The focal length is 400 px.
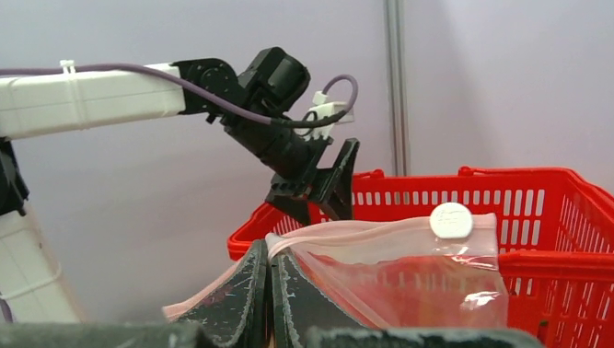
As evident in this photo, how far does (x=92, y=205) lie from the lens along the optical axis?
0.699m

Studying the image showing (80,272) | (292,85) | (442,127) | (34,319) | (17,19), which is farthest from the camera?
(442,127)

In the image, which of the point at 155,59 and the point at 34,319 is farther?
the point at 155,59

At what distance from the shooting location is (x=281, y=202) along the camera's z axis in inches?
22.25

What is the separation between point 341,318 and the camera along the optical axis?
80mm

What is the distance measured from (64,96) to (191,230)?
1.550 feet

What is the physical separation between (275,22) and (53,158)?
49.1 cm

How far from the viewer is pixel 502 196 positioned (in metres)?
0.663

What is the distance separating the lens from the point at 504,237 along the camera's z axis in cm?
67.9

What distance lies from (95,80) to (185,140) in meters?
0.386

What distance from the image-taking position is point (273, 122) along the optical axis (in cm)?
47.6

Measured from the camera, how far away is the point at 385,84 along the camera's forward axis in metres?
0.980

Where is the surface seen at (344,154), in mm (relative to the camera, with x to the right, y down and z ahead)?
(47, -25, 512)

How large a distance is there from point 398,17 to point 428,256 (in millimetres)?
888

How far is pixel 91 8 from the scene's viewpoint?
2.140ft

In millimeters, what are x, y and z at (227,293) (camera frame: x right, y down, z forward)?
(-19, 28, 92)

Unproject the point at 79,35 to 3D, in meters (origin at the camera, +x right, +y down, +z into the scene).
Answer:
(-0.380, -0.232, 0.649)

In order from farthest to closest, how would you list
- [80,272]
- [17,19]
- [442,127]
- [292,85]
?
[442,127], [80,272], [17,19], [292,85]

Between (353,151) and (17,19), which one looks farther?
(17,19)

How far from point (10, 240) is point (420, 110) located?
83.4 centimetres

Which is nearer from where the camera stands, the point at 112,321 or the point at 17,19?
the point at 17,19

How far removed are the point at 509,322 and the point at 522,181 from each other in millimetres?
297

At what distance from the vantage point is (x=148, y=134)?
2.391 feet
